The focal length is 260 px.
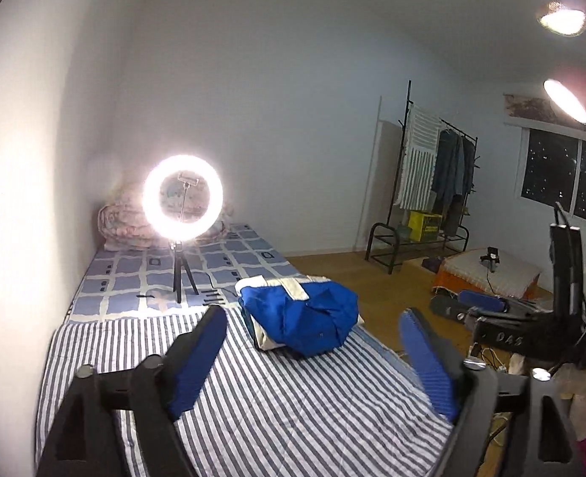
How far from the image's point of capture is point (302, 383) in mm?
562

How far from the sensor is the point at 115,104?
121.1 centimetres

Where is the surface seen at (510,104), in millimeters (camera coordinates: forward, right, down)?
(2274, 2957, -1891)

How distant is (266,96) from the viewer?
1.691 meters

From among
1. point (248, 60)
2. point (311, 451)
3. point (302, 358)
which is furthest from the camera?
point (248, 60)

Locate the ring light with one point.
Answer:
(183, 203)

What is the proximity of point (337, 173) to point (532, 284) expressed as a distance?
204.4 cm

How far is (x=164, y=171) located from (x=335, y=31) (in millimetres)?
2017

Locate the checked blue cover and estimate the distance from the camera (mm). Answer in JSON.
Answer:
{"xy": [141, 269], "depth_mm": 1004}

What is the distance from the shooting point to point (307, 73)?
176.3 cm

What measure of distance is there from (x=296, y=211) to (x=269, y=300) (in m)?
1.457

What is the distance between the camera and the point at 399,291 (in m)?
1.829

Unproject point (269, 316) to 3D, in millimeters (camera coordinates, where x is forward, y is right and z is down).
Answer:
(688, -66, 213)

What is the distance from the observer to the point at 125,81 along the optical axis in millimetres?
1182

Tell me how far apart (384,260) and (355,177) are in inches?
33.23

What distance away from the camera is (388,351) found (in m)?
0.706

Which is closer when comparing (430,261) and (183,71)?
(183,71)

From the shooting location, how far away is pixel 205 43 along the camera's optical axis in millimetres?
1343

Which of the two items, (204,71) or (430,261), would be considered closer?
(204,71)
